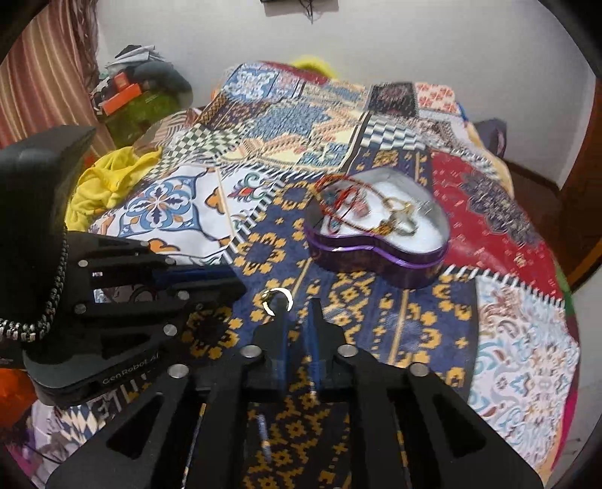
Give me the range from the camera to pixel (264, 384). Report lengths in mm. Return JSON. -> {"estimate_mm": 66}
From the camera, how far is pixel (149, 328)? Report lengths in mm. Return JSON. -> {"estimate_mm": 92}
Which of these two is further from the camera: pixel (114, 179), pixel (421, 325)? Return JSON. -> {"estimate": "pixel (114, 179)"}
Is pixel (449, 372) in front of pixel (255, 207), as seen from the camera? Return JSON. -> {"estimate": true}
